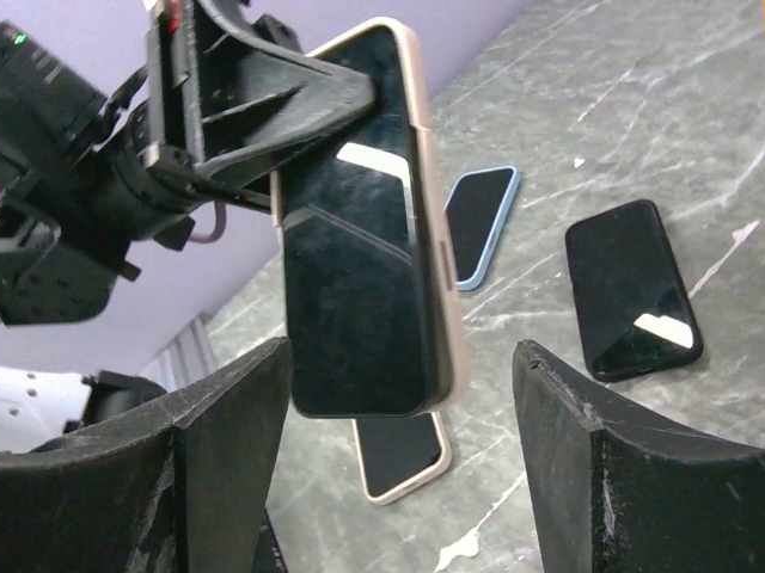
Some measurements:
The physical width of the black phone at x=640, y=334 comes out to 0.07 m.
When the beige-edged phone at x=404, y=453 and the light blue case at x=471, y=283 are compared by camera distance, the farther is the light blue case.
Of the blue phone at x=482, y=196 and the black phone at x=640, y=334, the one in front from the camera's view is the black phone.
